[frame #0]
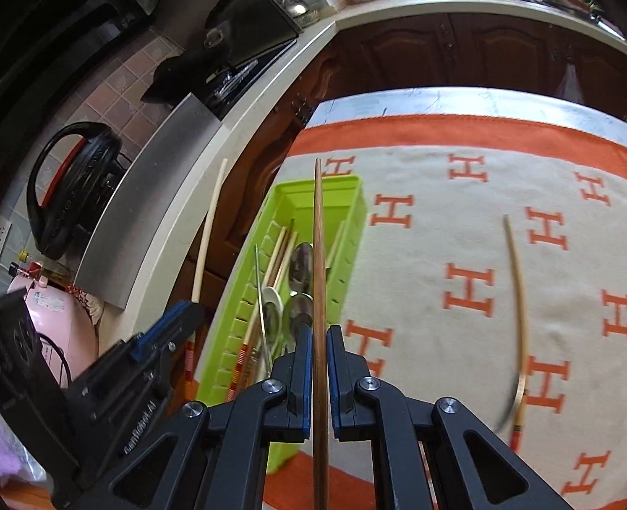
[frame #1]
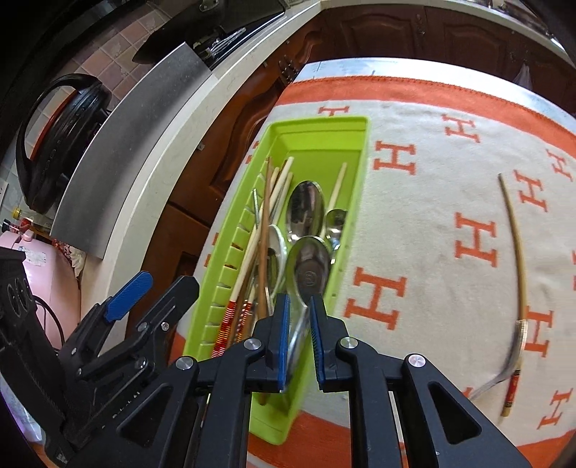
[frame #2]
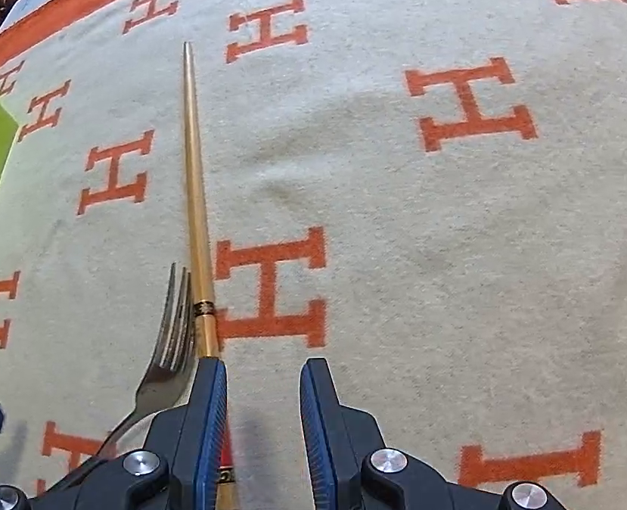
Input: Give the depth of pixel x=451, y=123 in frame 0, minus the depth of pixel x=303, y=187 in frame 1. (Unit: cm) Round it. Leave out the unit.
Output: 9
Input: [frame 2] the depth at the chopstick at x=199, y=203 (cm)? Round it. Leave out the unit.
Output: 19
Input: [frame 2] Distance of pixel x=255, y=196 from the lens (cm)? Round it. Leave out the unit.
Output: 19
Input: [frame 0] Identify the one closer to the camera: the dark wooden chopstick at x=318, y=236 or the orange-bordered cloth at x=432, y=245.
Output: dark wooden chopstick
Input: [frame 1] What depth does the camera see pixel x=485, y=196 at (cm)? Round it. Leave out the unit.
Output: 16
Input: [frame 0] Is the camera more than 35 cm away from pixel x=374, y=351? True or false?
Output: false
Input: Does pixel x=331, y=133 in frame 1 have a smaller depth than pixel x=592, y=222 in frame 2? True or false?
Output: false
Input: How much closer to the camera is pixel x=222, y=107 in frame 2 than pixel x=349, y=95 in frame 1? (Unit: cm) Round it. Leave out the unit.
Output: 5
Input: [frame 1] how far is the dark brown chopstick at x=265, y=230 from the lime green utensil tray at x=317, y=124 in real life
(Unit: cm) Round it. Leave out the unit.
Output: 13
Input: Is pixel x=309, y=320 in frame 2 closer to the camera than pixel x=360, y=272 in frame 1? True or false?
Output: true
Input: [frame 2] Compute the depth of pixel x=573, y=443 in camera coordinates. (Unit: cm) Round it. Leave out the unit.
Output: 12
